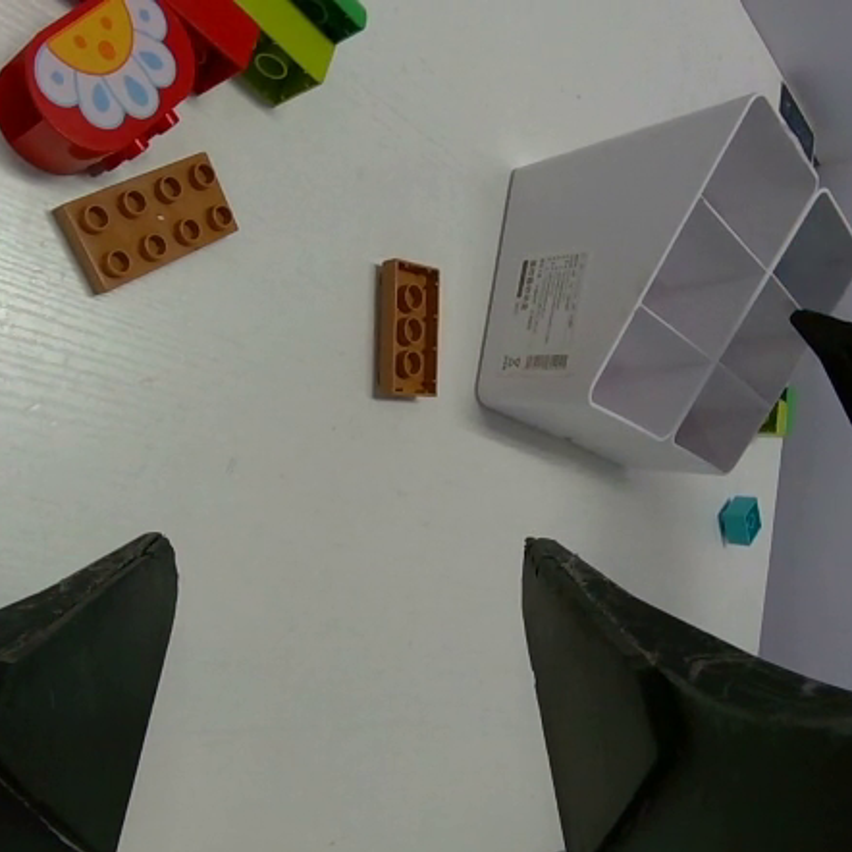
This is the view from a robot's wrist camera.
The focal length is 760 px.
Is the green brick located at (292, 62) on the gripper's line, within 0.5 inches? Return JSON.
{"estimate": false}
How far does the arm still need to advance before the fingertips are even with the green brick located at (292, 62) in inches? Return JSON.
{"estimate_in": 8.9}
